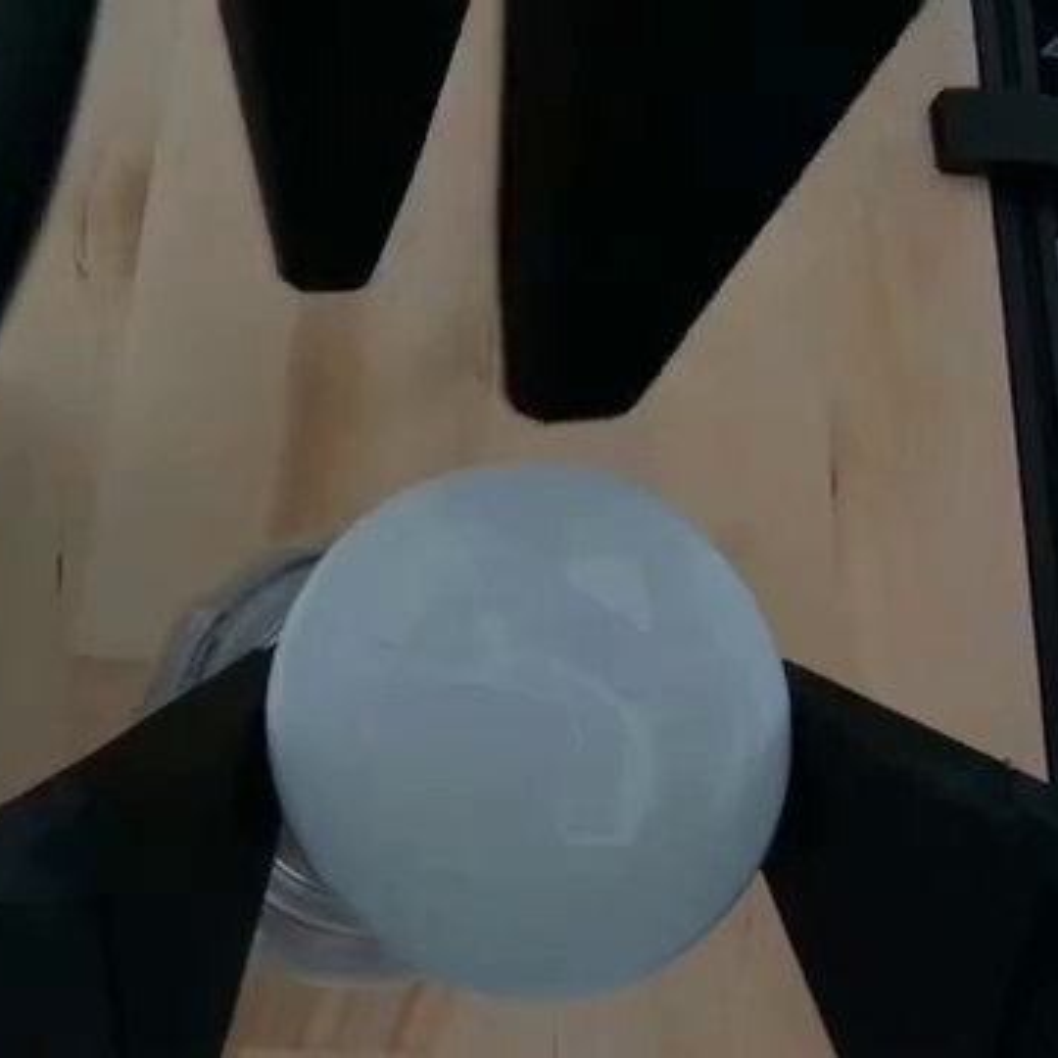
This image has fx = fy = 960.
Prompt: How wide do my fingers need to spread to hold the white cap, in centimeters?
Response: 5 centimetres

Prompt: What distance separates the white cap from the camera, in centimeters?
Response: 9 centimetres

